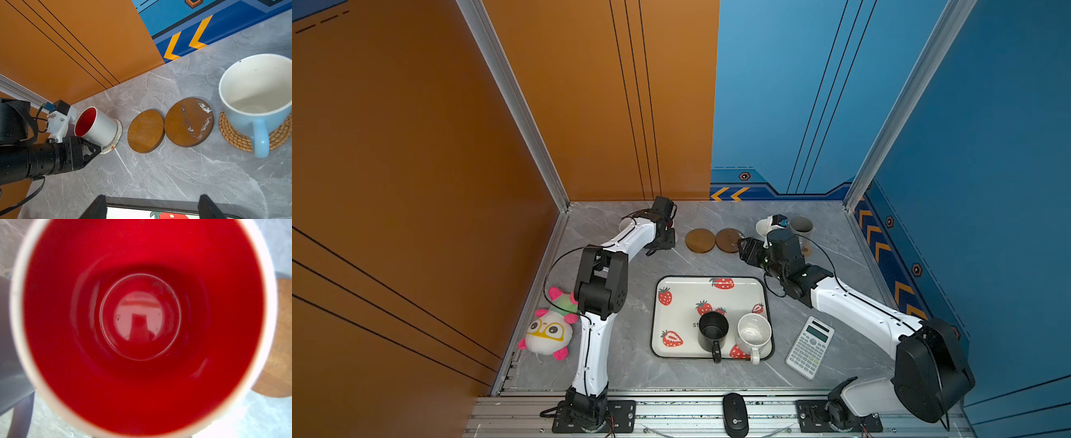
sideways offset of the cream woven coaster at (118, 134) from fingertips	10.1 cm left
the light blue cup at (258, 93) lateral side relative to the gripper	right
Wrist camera up/down from the gripper axis toward the light blue cup at (258, 93)	up
the tan rattan coaster at (280, 137) side-to-side offset from the fingertips	20.0 cm right
